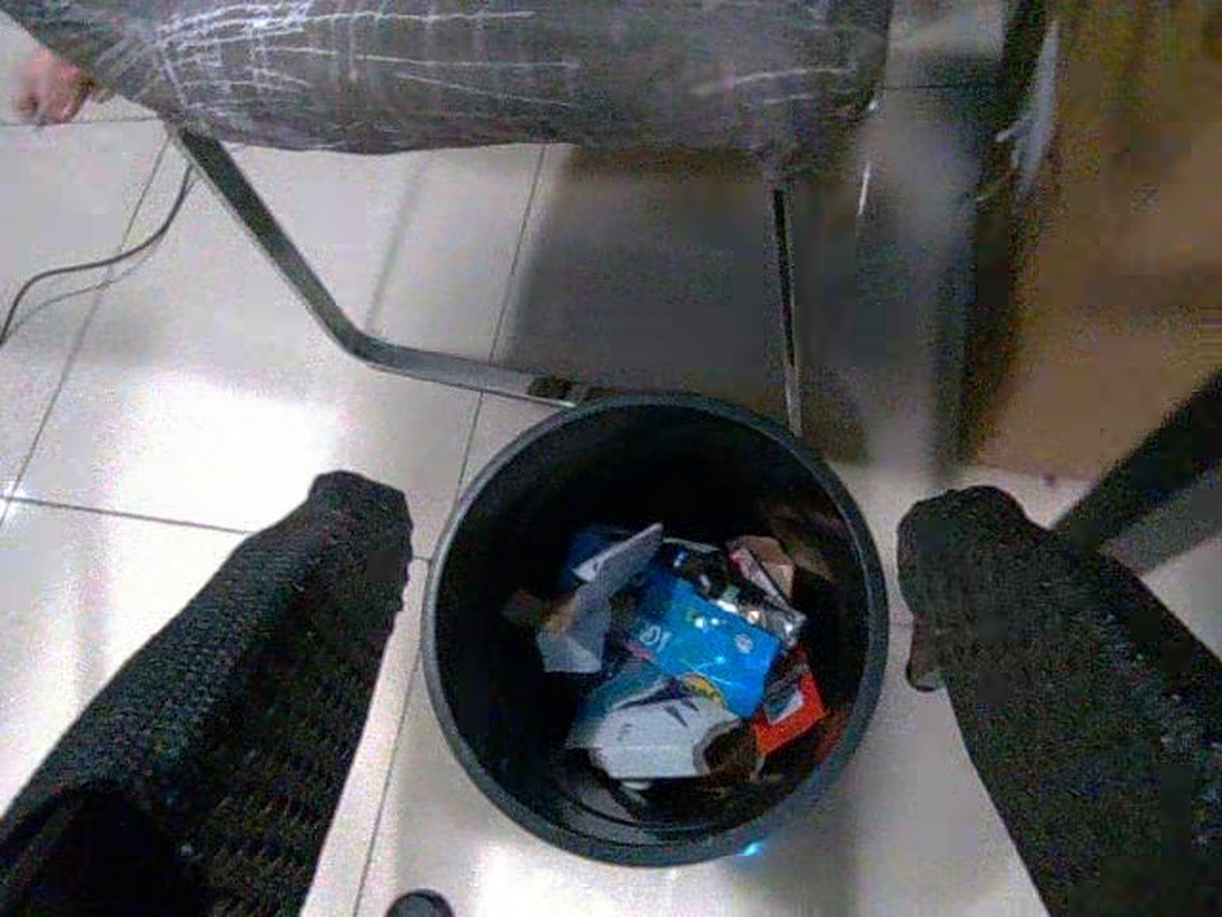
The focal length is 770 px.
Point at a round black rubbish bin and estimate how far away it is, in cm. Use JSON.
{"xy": [554, 478], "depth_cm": 54.0}
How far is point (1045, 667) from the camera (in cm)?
7.3
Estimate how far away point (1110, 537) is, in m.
0.250
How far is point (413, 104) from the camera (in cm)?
39.3
